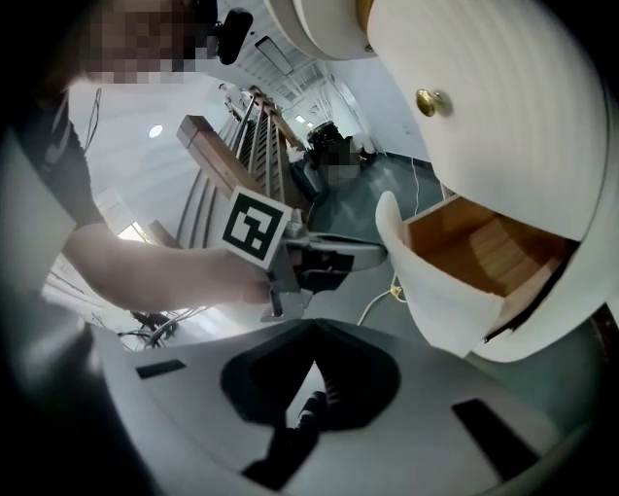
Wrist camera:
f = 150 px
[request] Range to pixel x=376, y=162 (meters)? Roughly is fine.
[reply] Looks like 2.13m.
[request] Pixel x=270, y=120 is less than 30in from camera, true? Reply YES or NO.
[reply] NO
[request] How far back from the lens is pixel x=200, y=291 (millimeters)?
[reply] 147mm, roughly.
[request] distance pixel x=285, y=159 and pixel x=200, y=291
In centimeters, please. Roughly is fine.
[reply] That's roughly 215cm.
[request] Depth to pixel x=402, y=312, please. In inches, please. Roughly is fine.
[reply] It's roughly 20in from the lens.
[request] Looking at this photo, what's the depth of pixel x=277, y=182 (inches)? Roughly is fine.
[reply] I'd say 59in.
